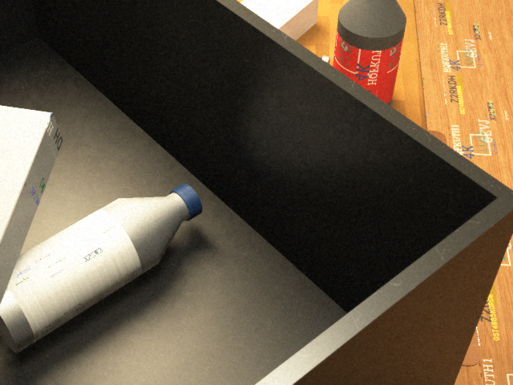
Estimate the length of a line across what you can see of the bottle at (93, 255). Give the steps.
Real size ≈ 6.2 cm
Edges: (73, 225), (115, 290)
Apparent size = √((115 − 73)² + (290 − 225)²) = 77 px
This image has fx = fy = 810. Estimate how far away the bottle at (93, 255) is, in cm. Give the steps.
Distance = focal length × real size / apparent size = 810 × 6.2 / 77 = 65.2 cm
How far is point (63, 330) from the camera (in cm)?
65.0
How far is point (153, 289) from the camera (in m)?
0.68
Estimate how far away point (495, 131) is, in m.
1.90
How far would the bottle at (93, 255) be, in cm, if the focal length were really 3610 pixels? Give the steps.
Distance = focal length × real size / apparent size = 3610 × 6.2 / 77 = 290.7 cm
